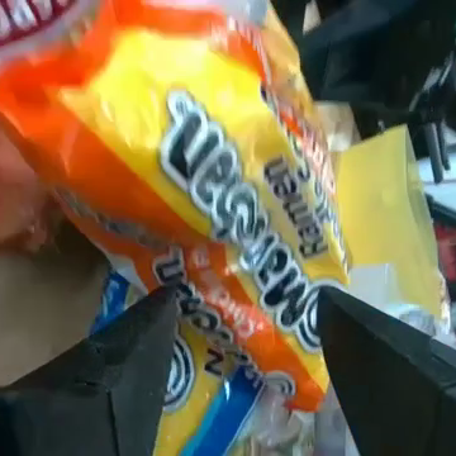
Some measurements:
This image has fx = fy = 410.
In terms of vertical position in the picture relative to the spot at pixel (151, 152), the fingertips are further down.
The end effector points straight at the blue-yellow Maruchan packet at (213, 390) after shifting 0.9 cm left and 3.7 cm down.
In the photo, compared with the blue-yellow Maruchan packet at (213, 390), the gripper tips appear higher.
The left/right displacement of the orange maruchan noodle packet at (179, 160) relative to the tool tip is 1.6 cm left.
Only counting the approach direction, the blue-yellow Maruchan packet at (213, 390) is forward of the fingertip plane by 0.9 cm.
